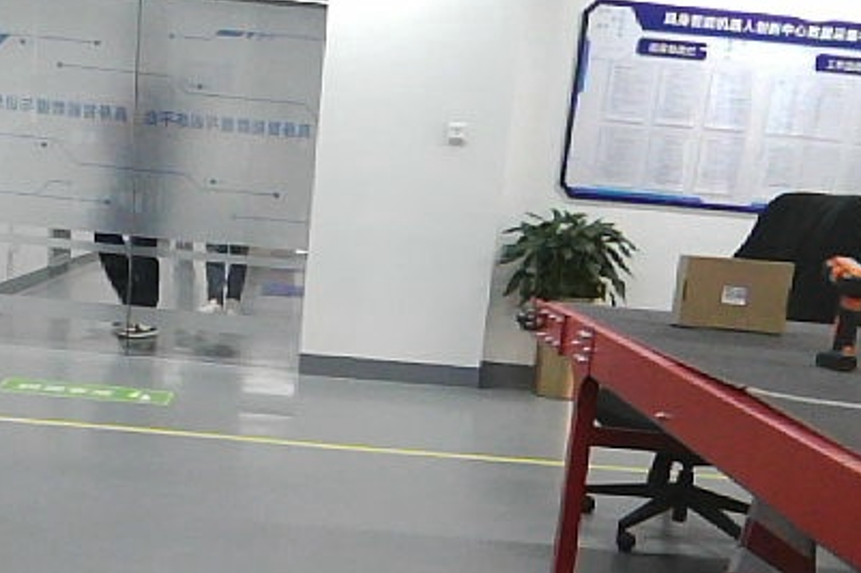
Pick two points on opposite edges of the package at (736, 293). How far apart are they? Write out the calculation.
True size ≈ 23.2 cm
Edges: (678, 288), (787, 298)
Size in the image = √((787 - 678)² + (298 - 288)²) = 109 px
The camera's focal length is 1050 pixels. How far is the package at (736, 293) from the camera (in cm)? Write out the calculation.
Depth = focal length · true size / size in the image = 1050 · 23.2 / 109 = 223.5 cm
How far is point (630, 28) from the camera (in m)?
5.12
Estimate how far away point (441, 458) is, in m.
3.88
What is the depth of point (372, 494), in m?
3.38
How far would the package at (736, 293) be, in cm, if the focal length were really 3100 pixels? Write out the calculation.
Depth = focal length · true size / size in the image = 3100 · 23.2 / 109 = 659.8 cm
